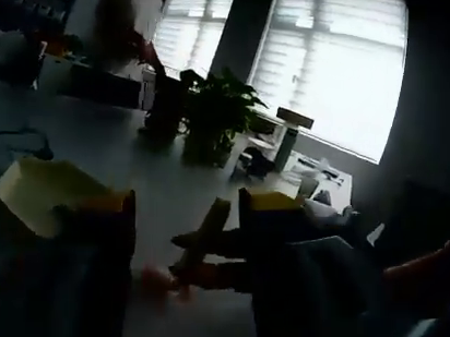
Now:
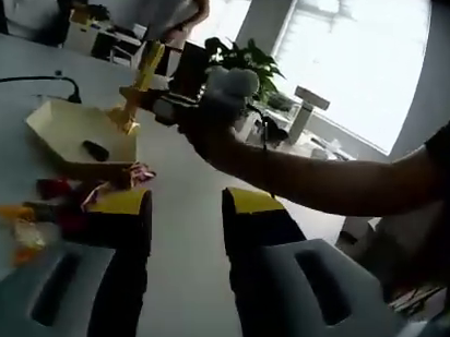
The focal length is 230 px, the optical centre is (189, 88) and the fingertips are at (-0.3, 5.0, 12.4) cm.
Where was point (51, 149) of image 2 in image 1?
[19, 220]
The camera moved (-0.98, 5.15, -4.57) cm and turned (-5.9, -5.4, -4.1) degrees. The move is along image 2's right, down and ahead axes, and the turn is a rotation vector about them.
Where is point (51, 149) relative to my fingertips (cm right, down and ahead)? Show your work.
In image 1: (19, 220)
Lens distortion: too large to triangulate
Depth ≈ 27.2 cm
Right of the camera ≈ -19.3 cm
Down from the camera ≈ 8.6 cm
Offset = (right, down, depth) − fingertips = (-19.3, 8.6, 27.2) − (-0.3, 5.0, 12.4) = (-19.0, 3.6, 14.8) cm
Between the fingers? no
